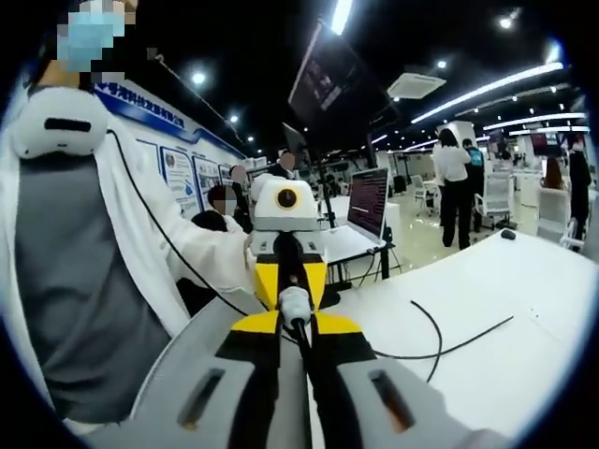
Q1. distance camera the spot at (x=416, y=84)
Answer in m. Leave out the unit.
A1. 2.17

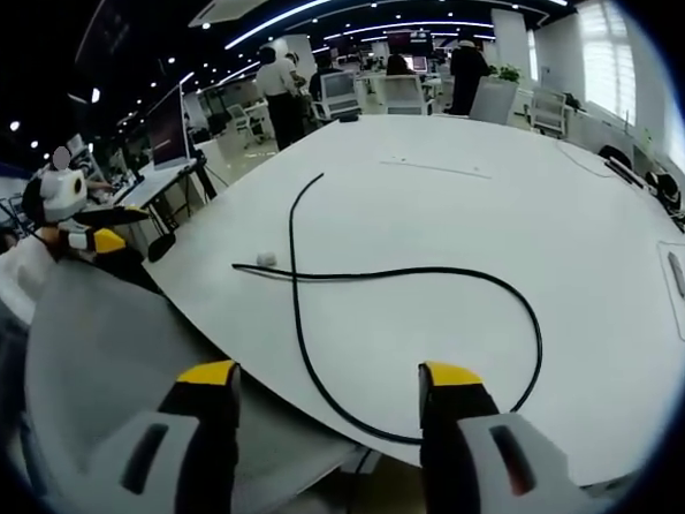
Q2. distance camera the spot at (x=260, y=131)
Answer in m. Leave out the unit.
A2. 4.06

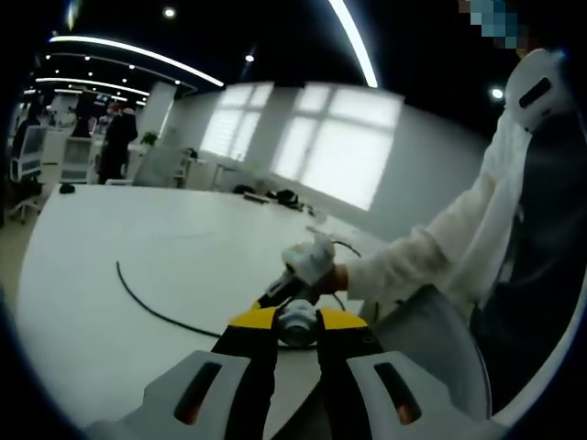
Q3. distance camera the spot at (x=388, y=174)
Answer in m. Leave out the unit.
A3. 2.21

